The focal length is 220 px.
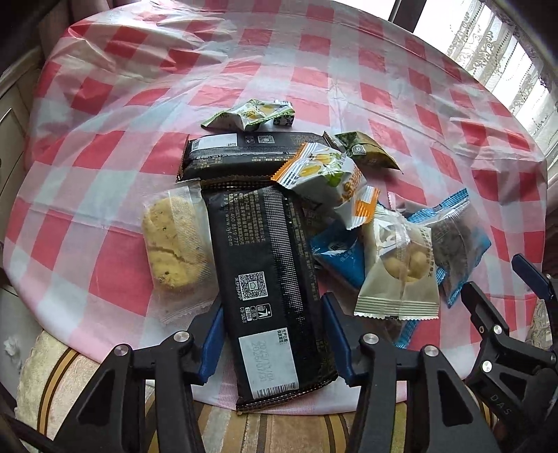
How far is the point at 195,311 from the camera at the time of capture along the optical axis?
12.0 cm

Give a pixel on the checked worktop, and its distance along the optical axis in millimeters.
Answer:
(349,70), 271 millimeters

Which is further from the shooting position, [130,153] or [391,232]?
[130,153]

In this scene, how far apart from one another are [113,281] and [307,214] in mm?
143

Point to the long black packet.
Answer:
(265, 279)

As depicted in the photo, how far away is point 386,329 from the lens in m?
0.118

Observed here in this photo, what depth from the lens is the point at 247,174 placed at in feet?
0.470

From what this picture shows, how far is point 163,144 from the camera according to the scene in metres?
0.172

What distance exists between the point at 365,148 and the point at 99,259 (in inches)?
9.51

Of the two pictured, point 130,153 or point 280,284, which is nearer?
point 280,284

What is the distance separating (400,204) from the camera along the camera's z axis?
0.166 m

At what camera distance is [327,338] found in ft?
0.340

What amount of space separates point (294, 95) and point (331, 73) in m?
0.118

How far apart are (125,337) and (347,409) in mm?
148

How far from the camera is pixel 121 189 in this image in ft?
0.486

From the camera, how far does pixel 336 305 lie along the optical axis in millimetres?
101

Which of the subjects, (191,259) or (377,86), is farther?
(377,86)

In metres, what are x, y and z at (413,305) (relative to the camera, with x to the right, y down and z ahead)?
(0.082, 0.038, 0.105)

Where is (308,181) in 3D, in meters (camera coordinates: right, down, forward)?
(0.019, -0.034, 0.119)
